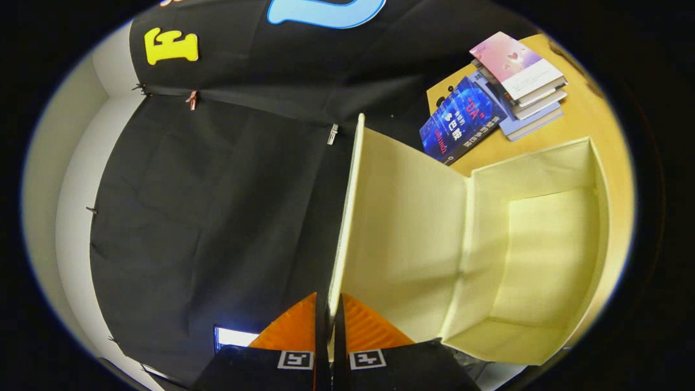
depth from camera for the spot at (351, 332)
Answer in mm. 84 mm
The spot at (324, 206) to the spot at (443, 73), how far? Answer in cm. 77.7 cm
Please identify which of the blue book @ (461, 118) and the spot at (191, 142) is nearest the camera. The blue book @ (461, 118)
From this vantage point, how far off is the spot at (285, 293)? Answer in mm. 706 mm
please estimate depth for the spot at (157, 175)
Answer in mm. 623 mm
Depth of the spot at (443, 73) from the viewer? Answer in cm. 60.7 cm
